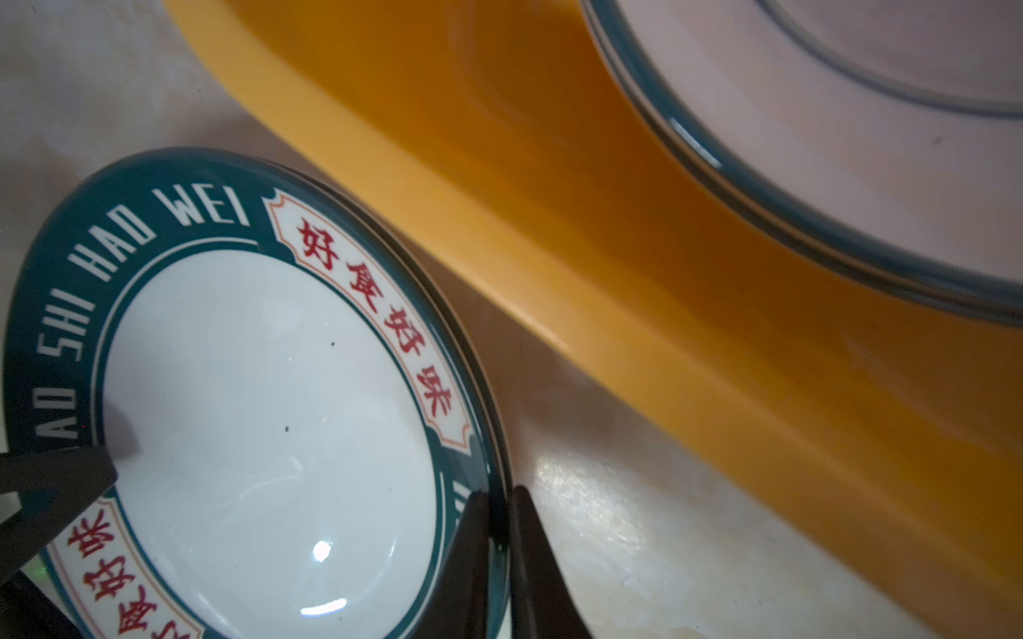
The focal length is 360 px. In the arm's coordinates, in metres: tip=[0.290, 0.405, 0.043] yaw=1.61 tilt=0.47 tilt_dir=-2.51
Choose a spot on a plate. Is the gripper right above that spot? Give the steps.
Plate: at (236, 336)
Where the gripper would land: (494, 508)
Error right in the picture ~ -0.089 m
Error up in the picture ~ 0.039 m
Picture right, in the arm's axes = (cos(yaw), sin(yaw)) = (cos(1.61), sin(1.61)) = (-0.039, 0.999)
Picture up, in the arm's axes = (-sin(yaw), cos(yaw)) = (-0.999, -0.039)
Move = error right * picture right + error up * picture up = -0.089 * (-0.039, 0.999) + 0.039 * (-0.999, -0.039) = (-0.035, -0.090) m
Goal = tip + move = (0.290, 0.405) + (-0.035, -0.090) = (0.255, 0.315) m
Distance to move = sqrt((-0.035)**2 + (-0.090)**2) = 0.097 m
Lined up (within 0.02 m)? 0.097 >= 0.02, so no
